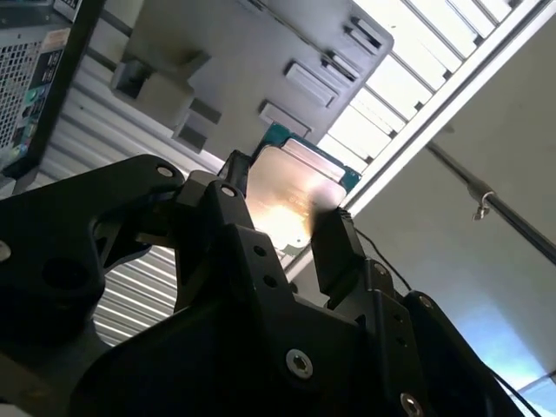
Q: What's the 3D distance the spot at [543, 249] to the spot at [542, 335] in cm? Answer in JSON.
A: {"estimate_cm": 195.7}
Q: Is the spot at [143, 116] out past 90 centimetres from the camera? Answer in JSON.
A: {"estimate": false}
Q: which one closer to camera, the spot at [311, 322] or the spot at [38, 153]? Answer in JSON.
A: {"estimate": "spot at [311, 322]"}
Q: I'd like the distance from the camera to the spot at [470, 395]. (in cm) Answer in JSON.
A: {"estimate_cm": 8.5}
Q: What is the distance between the camera and the spot at [542, 335] in cm? Answer in JSON.
A: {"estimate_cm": 193.2}
Q: How far is the spot at [448, 258] to the spot at [470, 395] in cm? Answer in JSON.
A: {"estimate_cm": 170.5}
Q: At what distance from the camera does the spot at [448, 258] appear in cm? Answer in JSON.
A: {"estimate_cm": 160.2}
